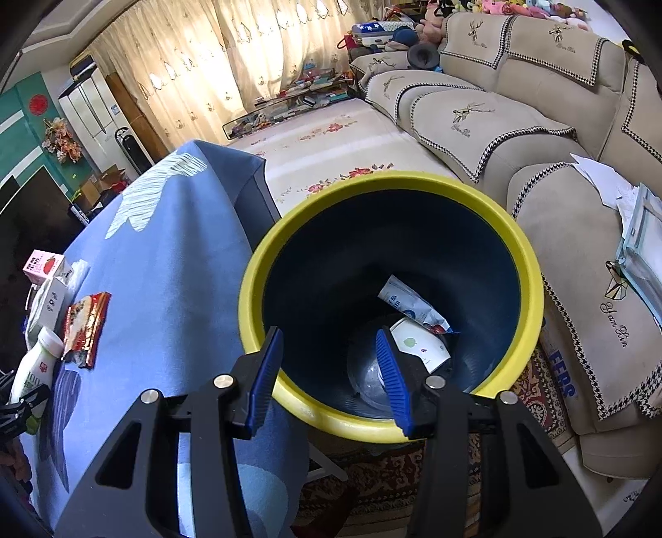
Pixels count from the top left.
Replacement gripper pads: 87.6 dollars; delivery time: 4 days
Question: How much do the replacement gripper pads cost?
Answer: 87.6 dollars

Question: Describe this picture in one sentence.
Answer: A gripper with blue-tipped jaws is over a yellow-rimmed dark bin with some rubbish in it, in a living room with a beige sofa and a table covered by a blue cloth.

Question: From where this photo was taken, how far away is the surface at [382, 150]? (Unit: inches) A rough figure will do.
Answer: 47

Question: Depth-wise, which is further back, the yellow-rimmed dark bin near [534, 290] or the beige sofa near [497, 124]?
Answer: beige sofa

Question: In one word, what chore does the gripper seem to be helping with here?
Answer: Tidying

